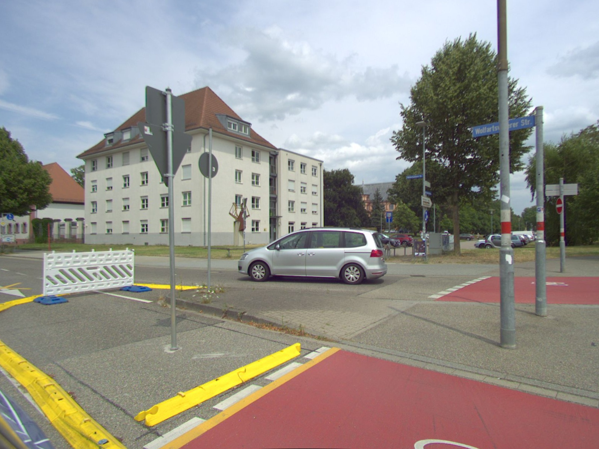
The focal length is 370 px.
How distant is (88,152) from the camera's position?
166 ft

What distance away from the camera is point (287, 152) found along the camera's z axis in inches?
1947

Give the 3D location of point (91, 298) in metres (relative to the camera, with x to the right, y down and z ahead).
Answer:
(-4.95, 1.71, 9.00)

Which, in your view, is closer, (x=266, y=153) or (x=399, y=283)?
(x=399, y=283)

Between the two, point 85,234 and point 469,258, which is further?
point 85,234

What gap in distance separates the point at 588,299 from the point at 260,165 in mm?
39577

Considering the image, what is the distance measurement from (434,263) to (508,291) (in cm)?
894

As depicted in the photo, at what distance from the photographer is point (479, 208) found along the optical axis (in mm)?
21735

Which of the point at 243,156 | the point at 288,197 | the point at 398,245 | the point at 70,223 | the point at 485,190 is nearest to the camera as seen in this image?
the point at 398,245

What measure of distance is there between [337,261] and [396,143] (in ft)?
39.0

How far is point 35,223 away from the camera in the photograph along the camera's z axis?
59343 mm

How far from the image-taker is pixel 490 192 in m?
19.4

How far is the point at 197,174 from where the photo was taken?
3803 cm

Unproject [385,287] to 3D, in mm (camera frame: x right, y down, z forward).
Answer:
(2367, 1689, 10219)

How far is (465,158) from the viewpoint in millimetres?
20232

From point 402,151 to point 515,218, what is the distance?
1824 cm

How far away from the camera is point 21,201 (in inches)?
1359

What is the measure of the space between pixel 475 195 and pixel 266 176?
28381 millimetres

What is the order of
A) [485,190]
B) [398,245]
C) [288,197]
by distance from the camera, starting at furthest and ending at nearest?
1. [288,197]
2. [485,190]
3. [398,245]

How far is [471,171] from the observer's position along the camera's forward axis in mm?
20354

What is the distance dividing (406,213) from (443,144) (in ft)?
109

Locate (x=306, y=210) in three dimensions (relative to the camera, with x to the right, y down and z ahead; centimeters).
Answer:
(102, -198, 5312)

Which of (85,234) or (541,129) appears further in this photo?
(85,234)
